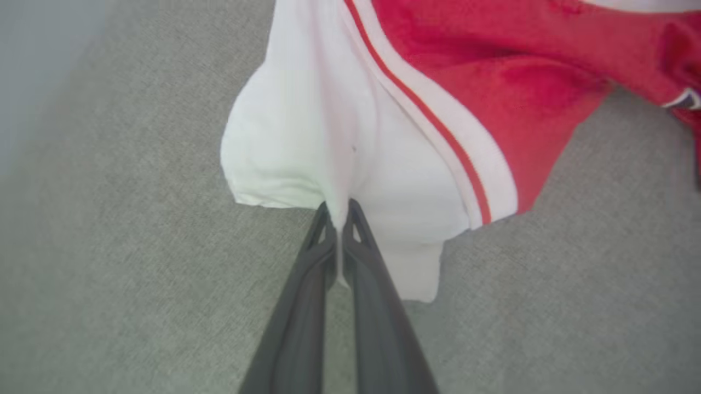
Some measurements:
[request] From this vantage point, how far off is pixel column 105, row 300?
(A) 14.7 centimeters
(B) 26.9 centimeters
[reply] (A)
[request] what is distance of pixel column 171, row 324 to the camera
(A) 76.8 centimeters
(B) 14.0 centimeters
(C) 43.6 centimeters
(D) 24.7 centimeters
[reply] (B)
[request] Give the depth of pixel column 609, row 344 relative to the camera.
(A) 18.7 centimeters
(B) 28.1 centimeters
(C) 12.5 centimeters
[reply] (C)
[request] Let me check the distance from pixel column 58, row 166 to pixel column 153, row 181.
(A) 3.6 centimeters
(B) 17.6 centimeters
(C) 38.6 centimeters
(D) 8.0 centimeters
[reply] (D)
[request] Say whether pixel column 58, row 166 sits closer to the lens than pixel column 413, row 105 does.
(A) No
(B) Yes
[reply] (A)
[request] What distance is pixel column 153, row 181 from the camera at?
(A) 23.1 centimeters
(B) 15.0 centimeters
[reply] (B)
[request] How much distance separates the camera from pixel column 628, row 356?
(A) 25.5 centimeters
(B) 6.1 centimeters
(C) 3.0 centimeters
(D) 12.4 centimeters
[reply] (D)
